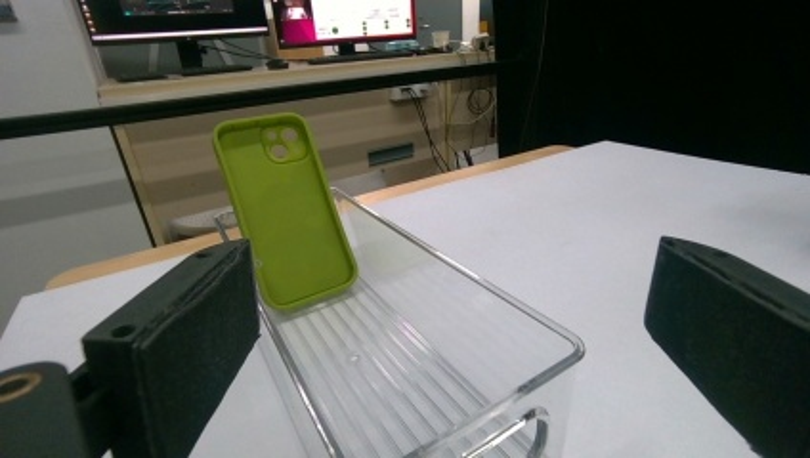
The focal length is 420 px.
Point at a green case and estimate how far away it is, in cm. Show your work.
Location: (281, 201)
Edges: (254, 118), (315, 301)
Size in the image = √((315 - 254)² + (301 - 118)²) = 193 px
True size ≈ 15.4 cm
Distance = focal length × true size / size in the image = 420 × 15.4 / 193 = 33.5 cm
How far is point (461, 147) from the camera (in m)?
1.890
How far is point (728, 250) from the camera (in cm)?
36.2
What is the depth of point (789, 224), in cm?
39.4
